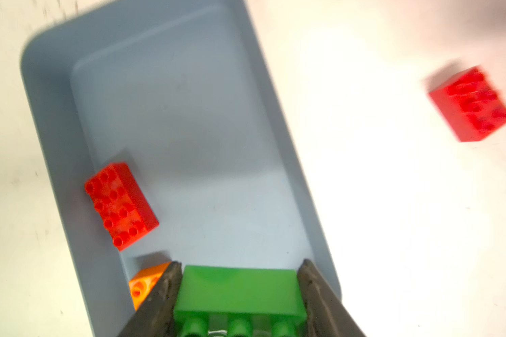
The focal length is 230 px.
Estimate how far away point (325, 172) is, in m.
0.20
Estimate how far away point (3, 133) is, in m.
0.23
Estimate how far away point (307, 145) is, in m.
0.20
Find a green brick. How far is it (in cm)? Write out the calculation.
Pixel: (242, 301)
Opposite edges: (175, 307), (304, 307)
Span in pixels = 304 - 175 = 129 px
Physical span ≈ 4.1 cm
Distance from the camera = focal length · physical span / span in pixels = 230 · 4.1 / 129 = 7.3 cm
